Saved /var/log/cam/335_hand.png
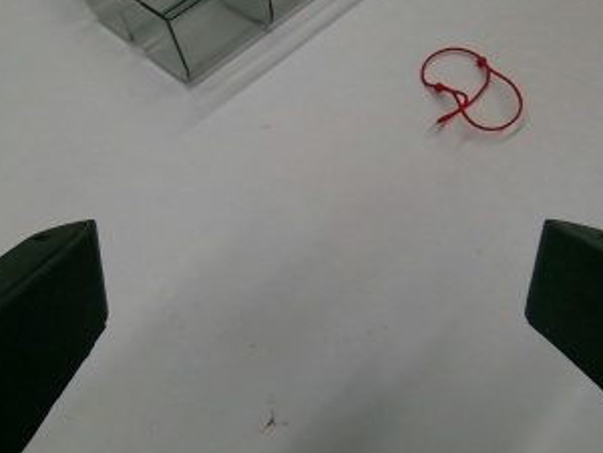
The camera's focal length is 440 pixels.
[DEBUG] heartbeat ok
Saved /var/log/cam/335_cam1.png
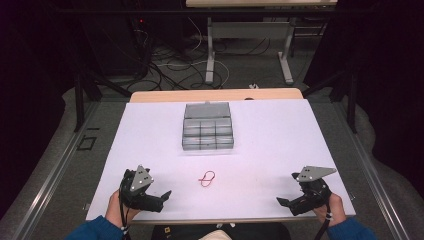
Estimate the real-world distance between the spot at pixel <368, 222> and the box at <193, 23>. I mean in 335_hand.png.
130 mm
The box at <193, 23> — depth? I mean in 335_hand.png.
211 mm
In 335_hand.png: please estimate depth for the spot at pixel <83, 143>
227 mm
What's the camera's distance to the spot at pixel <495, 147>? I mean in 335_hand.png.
198 mm
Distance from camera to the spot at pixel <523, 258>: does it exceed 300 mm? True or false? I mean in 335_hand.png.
false
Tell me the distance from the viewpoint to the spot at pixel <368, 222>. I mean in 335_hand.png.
185 mm
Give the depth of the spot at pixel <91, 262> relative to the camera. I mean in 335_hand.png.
84 mm
